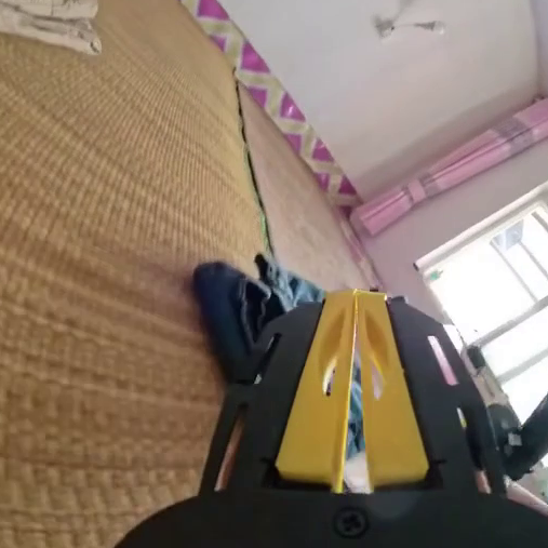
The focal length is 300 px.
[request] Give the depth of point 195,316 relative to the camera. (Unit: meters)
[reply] I'd say 0.459 meters.
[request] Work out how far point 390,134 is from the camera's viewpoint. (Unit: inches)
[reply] Depth: 124.4 inches.
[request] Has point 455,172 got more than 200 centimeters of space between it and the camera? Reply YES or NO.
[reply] YES
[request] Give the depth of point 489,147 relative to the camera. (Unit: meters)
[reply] It's roughly 2.814 meters from the lens.
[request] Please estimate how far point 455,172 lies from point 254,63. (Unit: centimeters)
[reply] Straight line: 251.8 centimeters.
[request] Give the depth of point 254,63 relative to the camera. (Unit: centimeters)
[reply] Looks like 241.2 centimeters.
